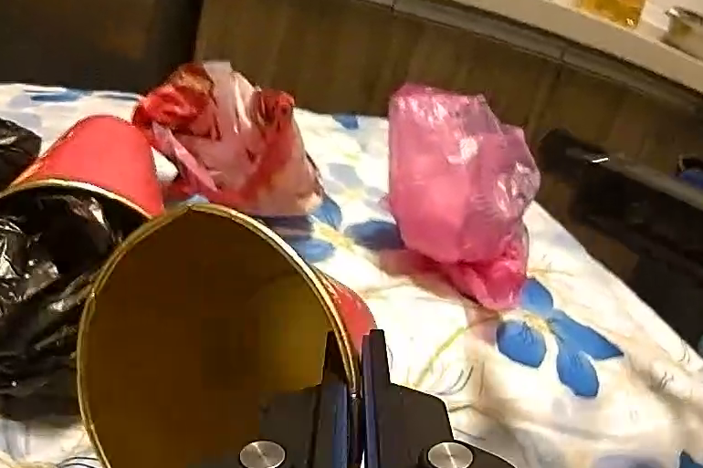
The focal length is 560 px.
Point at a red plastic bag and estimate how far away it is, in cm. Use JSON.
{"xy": [460, 169], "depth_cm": 26.2}
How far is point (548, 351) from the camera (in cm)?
26.2
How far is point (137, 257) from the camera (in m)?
0.132
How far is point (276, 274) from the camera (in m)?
0.163
